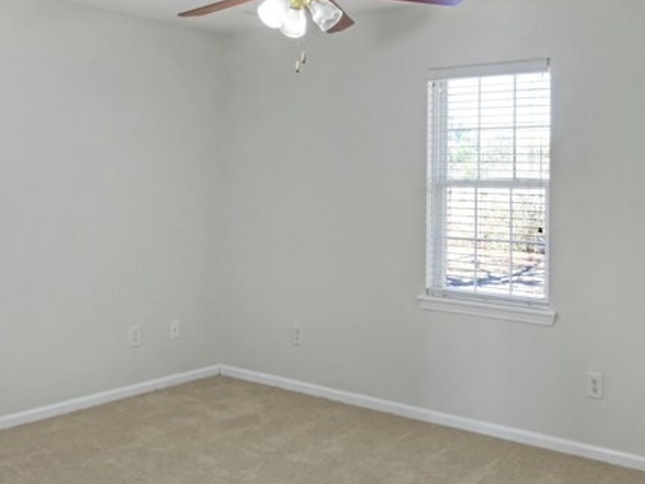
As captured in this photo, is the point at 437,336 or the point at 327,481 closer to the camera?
the point at 327,481

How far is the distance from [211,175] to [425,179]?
1733mm

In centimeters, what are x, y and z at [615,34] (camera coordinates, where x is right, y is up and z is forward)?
(139, 99, 338)

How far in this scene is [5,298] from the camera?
417cm

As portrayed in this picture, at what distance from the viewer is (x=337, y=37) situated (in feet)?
14.7

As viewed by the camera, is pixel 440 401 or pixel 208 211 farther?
pixel 208 211

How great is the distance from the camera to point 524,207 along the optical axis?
377cm

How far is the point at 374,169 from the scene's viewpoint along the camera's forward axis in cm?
435

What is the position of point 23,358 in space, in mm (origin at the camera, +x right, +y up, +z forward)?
(-1656, -650, 4262)

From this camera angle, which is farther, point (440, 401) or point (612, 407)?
point (440, 401)

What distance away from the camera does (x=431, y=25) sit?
13.2 feet

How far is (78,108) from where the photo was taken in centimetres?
442

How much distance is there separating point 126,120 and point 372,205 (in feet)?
5.35

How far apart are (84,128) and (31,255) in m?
0.80

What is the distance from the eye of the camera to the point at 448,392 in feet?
13.3

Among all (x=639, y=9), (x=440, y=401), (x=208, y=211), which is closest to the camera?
(x=639, y=9)

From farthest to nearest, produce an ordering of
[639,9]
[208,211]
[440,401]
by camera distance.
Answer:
[208,211]
[440,401]
[639,9]

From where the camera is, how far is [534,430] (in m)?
3.72

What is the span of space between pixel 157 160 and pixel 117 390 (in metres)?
1.48

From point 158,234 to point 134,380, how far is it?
942 mm

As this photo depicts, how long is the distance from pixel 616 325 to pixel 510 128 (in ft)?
3.75

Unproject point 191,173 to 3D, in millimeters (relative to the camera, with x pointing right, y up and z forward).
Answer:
(-879, 464, 5082)

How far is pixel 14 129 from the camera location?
13.6 ft
